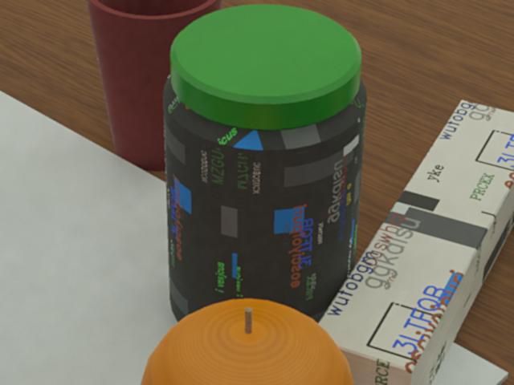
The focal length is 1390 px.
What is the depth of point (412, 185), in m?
0.619
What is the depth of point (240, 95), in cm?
50.2
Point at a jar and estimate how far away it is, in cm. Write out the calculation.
Location: (263, 159)
Edges: (165, 162), (361, 164)
Size in pixels = sqrt((361 - 165)^2 + (164 - 162)^2) = 196 px
Physical size ≈ 7.7 cm
Depth = focal length * physical size / size in pixels = 1390 * 7.7 / 196 = 54.6 cm
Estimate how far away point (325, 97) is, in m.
0.508
